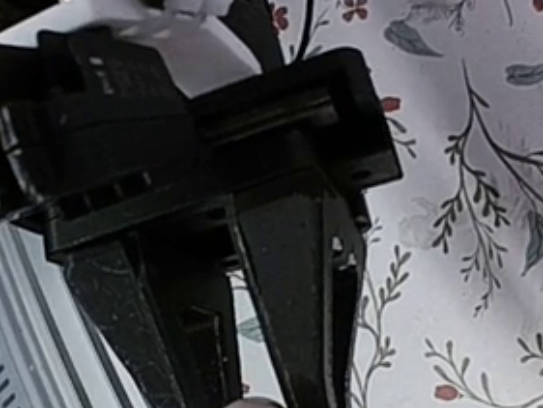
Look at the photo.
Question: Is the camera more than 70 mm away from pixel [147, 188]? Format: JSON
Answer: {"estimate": true}

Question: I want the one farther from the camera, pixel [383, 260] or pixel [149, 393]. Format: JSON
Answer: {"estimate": "pixel [383, 260]"}

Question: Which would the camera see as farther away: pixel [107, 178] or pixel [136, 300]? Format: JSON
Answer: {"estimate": "pixel [136, 300]"}

